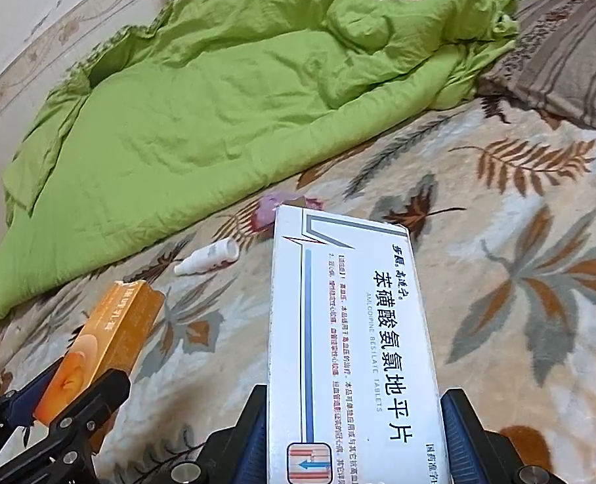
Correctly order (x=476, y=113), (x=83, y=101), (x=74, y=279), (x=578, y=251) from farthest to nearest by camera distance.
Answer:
(x=83, y=101), (x=74, y=279), (x=476, y=113), (x=578, y=251)

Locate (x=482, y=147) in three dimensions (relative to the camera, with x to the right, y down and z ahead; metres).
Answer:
(0.213, -0.117, 0.432)

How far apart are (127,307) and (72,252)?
604 millimetres

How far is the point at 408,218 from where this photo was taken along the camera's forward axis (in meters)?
0.407

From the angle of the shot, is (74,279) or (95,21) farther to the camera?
(95,21)

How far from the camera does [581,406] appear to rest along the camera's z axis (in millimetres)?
170

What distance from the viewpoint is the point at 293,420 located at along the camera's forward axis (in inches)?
3.90

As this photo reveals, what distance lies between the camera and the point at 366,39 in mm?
624

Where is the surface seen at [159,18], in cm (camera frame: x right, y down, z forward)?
(-35.2, -55.0, 84.0)

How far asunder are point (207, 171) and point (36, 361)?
43.2 centimetres

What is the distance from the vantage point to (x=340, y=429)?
98mm

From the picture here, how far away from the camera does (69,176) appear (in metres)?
0.731

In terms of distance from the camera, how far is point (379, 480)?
0.090 metres

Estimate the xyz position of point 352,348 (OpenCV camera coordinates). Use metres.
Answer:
(0.016, 0.031, 0.114)

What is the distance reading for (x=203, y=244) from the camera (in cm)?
58.0

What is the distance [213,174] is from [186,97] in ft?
0.675

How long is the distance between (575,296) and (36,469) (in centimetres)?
32.4

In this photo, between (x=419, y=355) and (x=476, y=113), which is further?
(x=476, y=113)

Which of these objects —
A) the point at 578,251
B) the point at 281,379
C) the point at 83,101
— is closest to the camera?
the point at 281,379

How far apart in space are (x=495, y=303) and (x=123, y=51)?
3.223 ft

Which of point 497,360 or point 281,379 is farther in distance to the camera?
point 497,360

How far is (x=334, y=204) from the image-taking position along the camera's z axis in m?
0.500

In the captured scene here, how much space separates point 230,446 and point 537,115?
0.543m
